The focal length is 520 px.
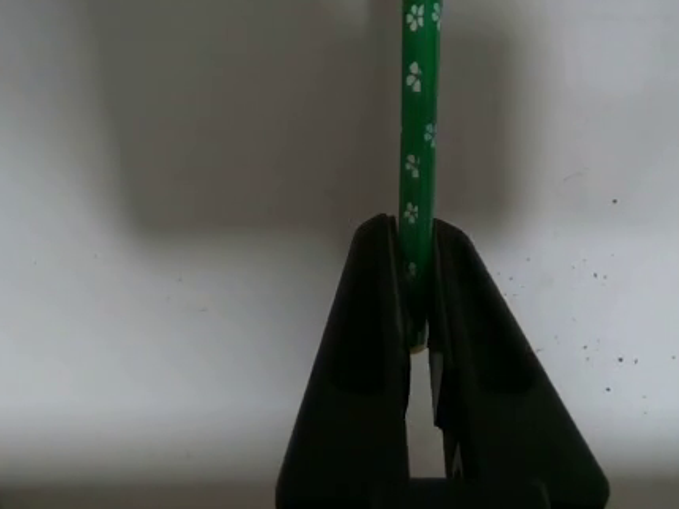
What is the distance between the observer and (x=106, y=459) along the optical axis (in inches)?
6.55

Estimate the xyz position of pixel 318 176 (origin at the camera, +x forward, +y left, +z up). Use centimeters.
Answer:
(13.3, 0.5, 2.0)

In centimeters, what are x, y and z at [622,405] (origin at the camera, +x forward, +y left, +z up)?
(16.0, -9.1, -4.9)

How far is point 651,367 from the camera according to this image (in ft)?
0.508

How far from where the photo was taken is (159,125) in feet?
0.419

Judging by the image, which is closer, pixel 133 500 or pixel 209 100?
pixel 209 100

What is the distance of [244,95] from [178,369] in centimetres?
8.1

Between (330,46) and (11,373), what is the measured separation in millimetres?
127

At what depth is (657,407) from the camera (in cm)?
16.1

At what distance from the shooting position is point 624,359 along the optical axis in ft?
0.503

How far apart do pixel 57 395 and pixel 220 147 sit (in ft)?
0.296

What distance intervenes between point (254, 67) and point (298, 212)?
0.037m

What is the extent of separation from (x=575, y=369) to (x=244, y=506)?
11.7 centimetres

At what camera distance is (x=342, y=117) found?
0.418 ft

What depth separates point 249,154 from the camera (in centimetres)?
13.1

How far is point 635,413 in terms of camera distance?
162 millimetres

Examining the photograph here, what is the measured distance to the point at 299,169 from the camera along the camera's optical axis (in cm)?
13.2

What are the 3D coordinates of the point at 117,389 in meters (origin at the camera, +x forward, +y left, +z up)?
(0.156, 0.065, -0.040)

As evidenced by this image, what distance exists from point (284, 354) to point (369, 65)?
84 millimetres
